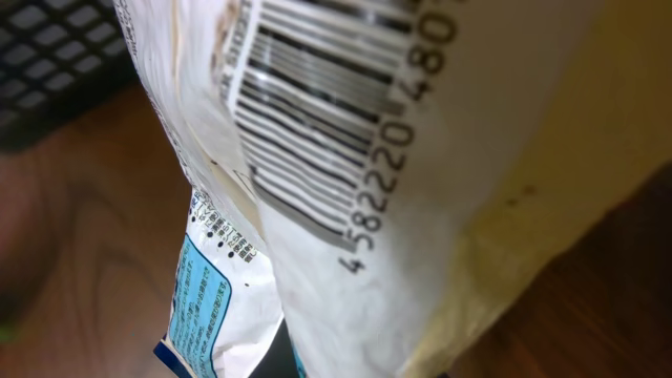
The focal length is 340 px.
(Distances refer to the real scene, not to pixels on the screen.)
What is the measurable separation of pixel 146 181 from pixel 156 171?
0.015 meters

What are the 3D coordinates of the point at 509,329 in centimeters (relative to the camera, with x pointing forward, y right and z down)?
(25.2, 13.2, 10.6)

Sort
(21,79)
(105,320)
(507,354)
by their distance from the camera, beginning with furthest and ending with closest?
(21,79), (105,320), (507,354)

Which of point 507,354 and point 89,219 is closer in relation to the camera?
point 507,354

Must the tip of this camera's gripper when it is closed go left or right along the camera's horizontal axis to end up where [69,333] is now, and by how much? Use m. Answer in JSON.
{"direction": "left", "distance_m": 0.247}

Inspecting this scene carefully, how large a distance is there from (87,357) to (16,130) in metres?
0.269

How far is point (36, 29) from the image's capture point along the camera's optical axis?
316mm

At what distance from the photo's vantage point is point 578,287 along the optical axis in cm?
25.4

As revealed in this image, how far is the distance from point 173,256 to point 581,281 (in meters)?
0.348

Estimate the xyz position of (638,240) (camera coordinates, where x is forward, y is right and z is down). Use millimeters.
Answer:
(258, 234, 41)

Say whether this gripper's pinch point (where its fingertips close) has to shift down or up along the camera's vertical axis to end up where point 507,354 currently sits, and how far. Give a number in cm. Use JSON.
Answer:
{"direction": "down", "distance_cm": 8.7}

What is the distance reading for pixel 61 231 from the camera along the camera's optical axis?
1.186ft

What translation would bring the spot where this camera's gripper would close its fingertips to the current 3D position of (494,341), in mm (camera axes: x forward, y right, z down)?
(156, 120, 80)

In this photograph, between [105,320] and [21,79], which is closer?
[105,320]

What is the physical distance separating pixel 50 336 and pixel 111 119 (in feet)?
0.788

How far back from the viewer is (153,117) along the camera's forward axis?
395mm

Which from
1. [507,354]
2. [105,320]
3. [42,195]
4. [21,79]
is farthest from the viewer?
[42,195]

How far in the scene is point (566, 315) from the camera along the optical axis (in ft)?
0.816

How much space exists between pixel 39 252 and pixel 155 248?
139 millimetres

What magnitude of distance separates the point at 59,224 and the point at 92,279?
8.5 centimetres

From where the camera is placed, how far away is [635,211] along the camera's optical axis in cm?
26.6

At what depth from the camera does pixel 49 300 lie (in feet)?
1.096

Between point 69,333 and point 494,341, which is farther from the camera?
point 69,333

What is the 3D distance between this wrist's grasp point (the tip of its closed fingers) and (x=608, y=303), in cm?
25.8

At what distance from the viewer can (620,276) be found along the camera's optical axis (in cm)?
25.2

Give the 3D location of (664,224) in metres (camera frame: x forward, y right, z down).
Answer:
(0.259, 0.254, 0.028)

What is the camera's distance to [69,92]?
1.257 ft
